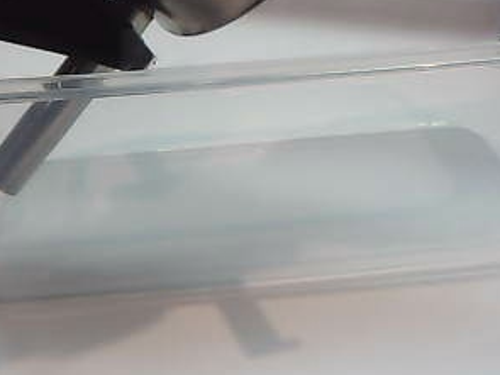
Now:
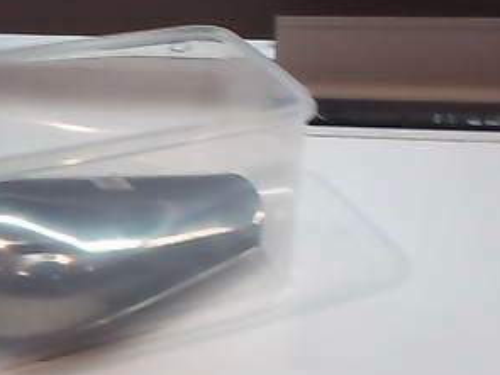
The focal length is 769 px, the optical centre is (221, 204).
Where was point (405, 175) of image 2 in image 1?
out of view
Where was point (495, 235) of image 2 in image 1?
out of view
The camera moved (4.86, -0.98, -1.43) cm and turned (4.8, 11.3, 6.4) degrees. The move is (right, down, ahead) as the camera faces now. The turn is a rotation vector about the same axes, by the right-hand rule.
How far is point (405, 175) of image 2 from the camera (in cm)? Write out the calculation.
Same point in image 1: out of view, so can't triangulate
Estimated depth ≈ 50.4 cm
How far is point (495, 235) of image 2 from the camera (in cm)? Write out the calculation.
Same point in image 1: out of view, so can't triangulate
Estimated depth ≈ 43.8 cm
